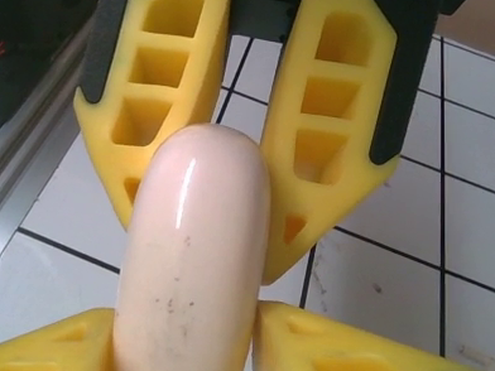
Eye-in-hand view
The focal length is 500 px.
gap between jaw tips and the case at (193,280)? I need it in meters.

0.023 meters.

